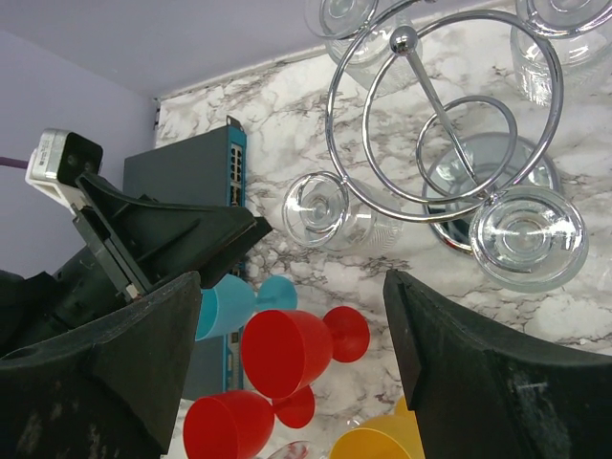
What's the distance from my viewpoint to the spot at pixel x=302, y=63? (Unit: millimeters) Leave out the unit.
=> 608
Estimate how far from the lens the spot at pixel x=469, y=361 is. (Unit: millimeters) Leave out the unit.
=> 74
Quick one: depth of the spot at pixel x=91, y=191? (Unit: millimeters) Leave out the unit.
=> 256
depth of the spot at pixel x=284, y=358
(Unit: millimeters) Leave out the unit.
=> 364
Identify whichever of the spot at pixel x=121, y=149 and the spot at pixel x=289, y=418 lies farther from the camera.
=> spot at pixel x=121, y=149
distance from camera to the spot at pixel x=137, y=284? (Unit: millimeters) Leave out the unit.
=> 239
